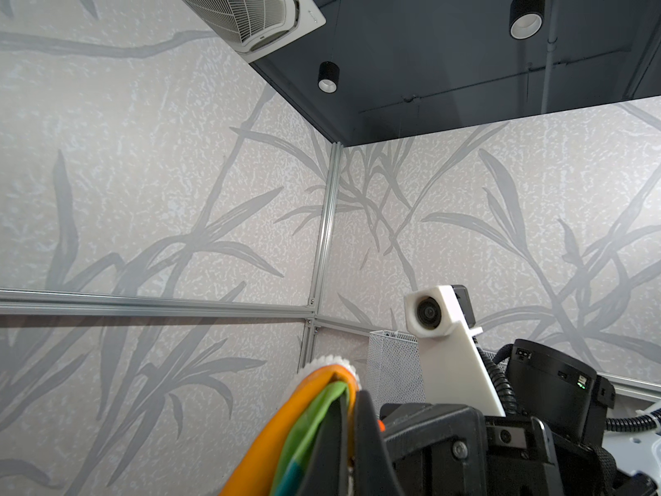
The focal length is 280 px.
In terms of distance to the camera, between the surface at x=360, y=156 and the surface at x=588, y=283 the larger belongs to the surface at x=360, y=156.
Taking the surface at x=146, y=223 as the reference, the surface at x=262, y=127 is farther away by 20.2 cm.
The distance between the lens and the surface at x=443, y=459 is 13.9 cm.
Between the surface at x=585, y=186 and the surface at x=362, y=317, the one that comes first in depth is the surface at x=585, y=186.
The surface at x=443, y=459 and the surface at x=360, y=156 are 91.4 cm apart.
